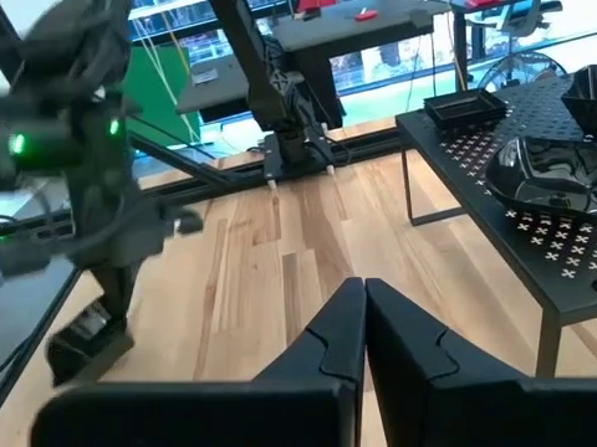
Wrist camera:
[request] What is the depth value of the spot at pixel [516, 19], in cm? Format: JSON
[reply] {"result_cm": 248.9}
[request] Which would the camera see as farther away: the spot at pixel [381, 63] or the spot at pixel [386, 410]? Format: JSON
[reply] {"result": "spot at pixel [381, 63]"}
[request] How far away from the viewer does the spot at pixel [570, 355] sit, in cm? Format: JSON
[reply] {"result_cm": 32.7}
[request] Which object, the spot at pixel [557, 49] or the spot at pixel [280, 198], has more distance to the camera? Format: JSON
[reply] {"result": "spot at pixel [557, 49]"}
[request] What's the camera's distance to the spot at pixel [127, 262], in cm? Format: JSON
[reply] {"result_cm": 38.0}
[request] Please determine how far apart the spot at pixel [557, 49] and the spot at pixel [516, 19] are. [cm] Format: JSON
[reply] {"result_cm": 100.8}
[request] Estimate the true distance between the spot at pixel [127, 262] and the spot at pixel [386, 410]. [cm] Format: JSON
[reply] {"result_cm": 34.7}
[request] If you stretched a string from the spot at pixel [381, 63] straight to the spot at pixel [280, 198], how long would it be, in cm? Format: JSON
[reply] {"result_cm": 309.8}
